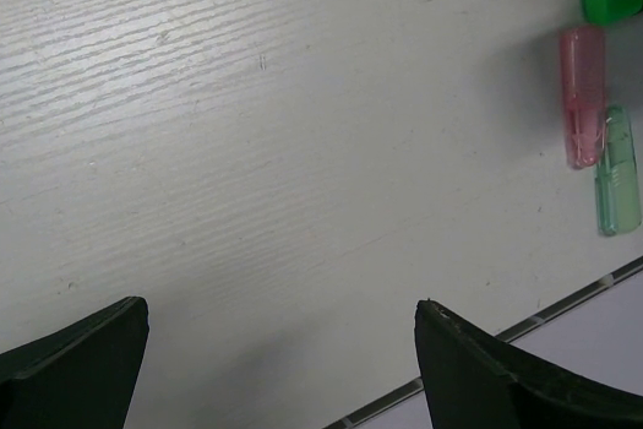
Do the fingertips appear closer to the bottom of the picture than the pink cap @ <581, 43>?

yes

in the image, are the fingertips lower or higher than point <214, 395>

higher

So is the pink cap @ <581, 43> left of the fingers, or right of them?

right

